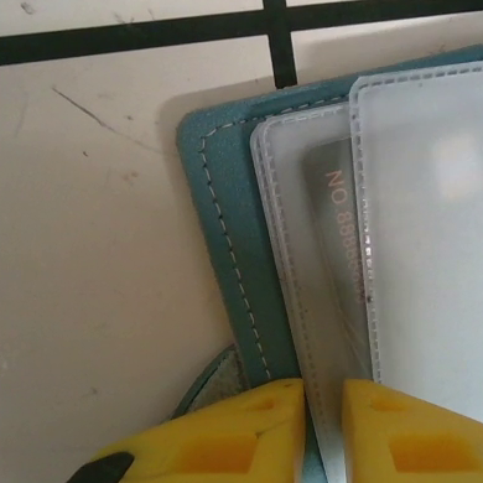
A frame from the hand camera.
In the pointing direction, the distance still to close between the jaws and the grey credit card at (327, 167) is 0.8 cm.
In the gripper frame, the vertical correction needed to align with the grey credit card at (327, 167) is 4.4 cm up.
